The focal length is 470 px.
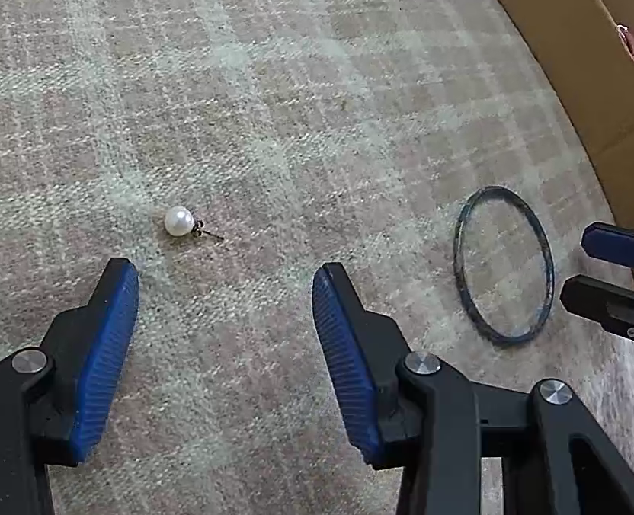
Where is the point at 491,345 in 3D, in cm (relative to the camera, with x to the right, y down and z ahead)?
(7.3, 3.9, 18.4)

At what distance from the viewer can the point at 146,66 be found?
136mm

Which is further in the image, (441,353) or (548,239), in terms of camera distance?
(548,239)

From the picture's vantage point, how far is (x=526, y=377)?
19.2 cm

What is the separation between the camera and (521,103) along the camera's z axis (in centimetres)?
23.7

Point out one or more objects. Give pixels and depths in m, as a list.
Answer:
- white pearl earring (180, 222): 0.129 m

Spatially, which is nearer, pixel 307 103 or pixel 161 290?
pixel 161 290

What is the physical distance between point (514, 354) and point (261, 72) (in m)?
0.156

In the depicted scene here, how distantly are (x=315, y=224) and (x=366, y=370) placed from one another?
7.6 cm

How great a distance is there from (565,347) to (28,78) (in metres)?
0.255

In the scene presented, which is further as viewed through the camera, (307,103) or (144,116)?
(307,103)

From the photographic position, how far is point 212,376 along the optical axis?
12.8 centimetres

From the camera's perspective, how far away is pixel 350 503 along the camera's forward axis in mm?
141

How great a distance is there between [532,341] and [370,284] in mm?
95

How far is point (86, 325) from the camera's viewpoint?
84 mm

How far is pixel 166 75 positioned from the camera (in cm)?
13.9

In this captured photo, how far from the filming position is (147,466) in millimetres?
114

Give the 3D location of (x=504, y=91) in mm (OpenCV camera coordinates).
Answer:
(106, -83, 231)
